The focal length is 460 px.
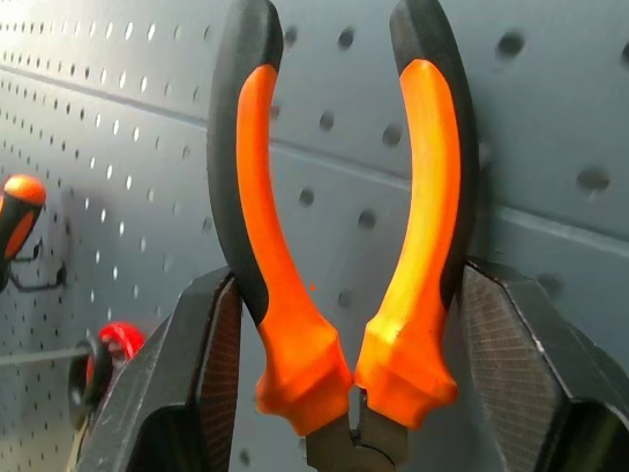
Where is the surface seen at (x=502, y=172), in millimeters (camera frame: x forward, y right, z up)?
(105, 44, 15)

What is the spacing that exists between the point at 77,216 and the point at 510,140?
0.815 ft

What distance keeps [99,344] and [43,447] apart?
16.7cm

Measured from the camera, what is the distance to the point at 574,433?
0.203ft

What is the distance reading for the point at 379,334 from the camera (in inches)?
3.50

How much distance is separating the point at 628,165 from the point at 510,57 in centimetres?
3.5

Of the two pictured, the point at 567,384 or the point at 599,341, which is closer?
the point at 567,384

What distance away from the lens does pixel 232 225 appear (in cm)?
8.7

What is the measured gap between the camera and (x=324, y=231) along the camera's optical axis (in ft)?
0.464

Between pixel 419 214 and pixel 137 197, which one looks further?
pixel 137 197

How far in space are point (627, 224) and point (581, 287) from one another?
1.6cm

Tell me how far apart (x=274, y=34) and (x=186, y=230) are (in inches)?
4.60

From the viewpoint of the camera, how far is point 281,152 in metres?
0.153

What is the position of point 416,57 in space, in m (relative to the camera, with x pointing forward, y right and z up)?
(0.093, 0.021, 0.037)

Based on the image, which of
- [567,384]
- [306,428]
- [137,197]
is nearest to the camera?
[567,384]

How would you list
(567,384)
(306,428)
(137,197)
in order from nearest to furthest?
(567,384) → (306,428) → (137,197)

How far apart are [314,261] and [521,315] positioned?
0.078 m

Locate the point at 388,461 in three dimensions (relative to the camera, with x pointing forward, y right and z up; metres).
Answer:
(0.087, 0.014, -0.043)

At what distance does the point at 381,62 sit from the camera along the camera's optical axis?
0.416 feet

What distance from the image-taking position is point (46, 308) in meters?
0.307

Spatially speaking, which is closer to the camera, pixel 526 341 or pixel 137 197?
pixel 526 341

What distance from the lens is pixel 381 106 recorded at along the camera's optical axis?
127 mm

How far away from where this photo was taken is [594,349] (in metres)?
0.068
